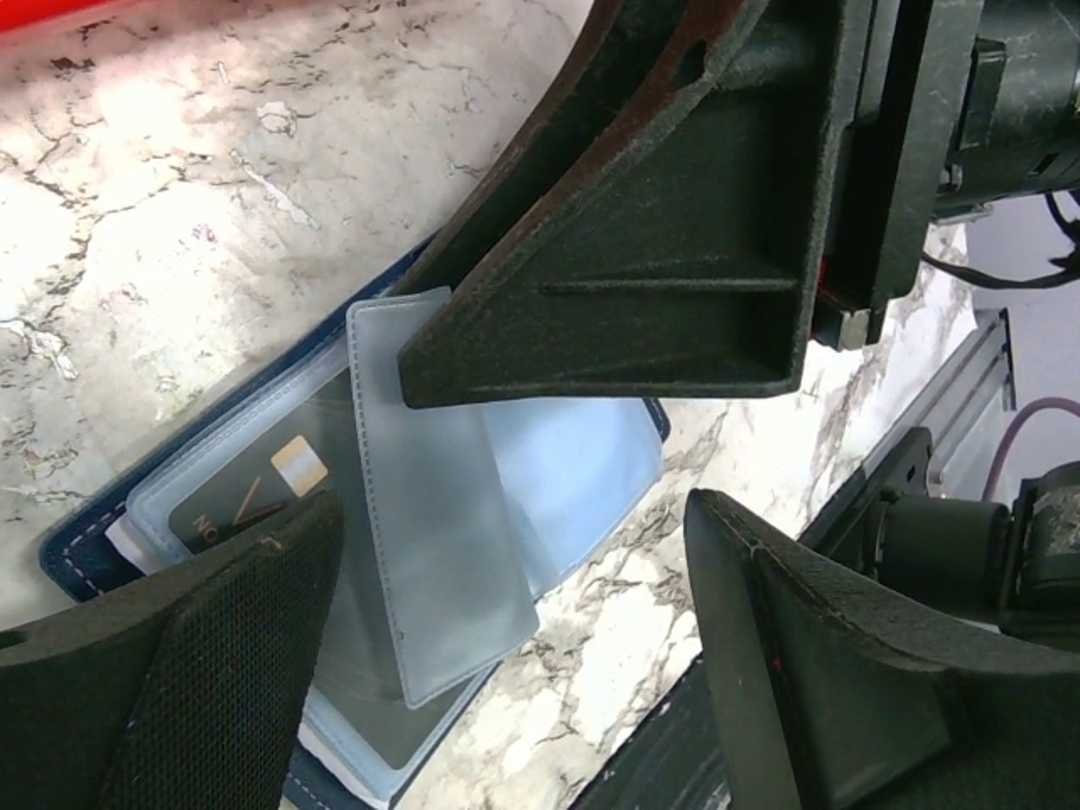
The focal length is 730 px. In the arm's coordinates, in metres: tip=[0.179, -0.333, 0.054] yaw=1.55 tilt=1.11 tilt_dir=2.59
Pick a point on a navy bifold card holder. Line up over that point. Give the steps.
Navy bifold card holder: at (86, 566)
Spot straight below the gripper: (413, 493)
Offset right in the image ≈ -0.067 m
Offset up in the image ≈ -0.008 m
Image right, in the arm's axes = (cos(yaw), sin(yaw)) = (cos(1.55), sin(1.55)) = (0.021, 1.000)
Image up, in the arm's axes = (-sin(yaw), cos(yaw)) = (-1.000, 0.021)
Move = offset right × image right + offset up × image up = -0.067 × (0.021, 1.000) + (-0.008) × (-1.000, 0.021) = (0.007, -0.067) m
New position = tip + move = (0.179, -0.333) + (0.007, -0.067) = (0.186, -0.400) m
Length of the move = √(0.007² + (-0.067)²) = 0.067 m
Lined up to begin with (within 0.02 m)? 0.067 ≥ 0.02, so no
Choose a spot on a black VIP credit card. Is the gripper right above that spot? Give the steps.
Black VIP credit card: at (275, 471)
Spot straight below the gripper: (413, 493)
Offset right in the image ≈ -0.033 m
Offset up in the image ≈ 0.007 m
Image right, in the arm's axes = (cos(yaw), sin(yaw)) = (cos(1.55), sin(1.55)) = (0.021, 1.000)
Image up, in the arm's axes = (-sin(yaw), cos(yaw)) = (-1.000, 0.021)
Move = offset right × image right + offset up × image up = -0.033 × (0.021, 1.000) + 0.007 × (-1.000, 0.021) = (-0.008, -0.033) m
New position = tip + move = (0.179, -0.333) + (-0.008, -0.033) = (0.171, -0.366) m
Length of the move = √((-0.008)² + (-0.033)²) = 0.034 m
Lined up (within 0.02 m)? 0.034 ≥ 0.02, so no
